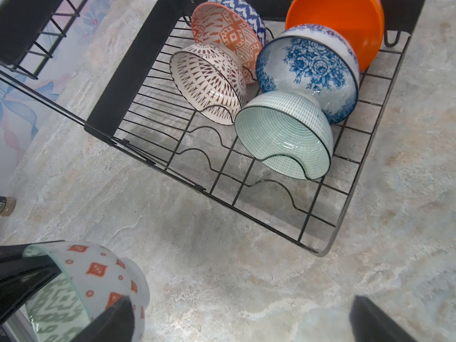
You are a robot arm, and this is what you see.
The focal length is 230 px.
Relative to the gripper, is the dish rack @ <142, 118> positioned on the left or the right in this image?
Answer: Left
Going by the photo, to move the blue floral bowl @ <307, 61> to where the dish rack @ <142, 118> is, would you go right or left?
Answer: Left
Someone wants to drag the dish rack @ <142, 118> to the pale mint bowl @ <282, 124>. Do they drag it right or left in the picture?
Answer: Right
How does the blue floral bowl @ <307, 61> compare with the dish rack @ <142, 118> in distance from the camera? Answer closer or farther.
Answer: Closer
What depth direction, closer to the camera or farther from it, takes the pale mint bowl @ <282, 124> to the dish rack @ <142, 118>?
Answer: Farther
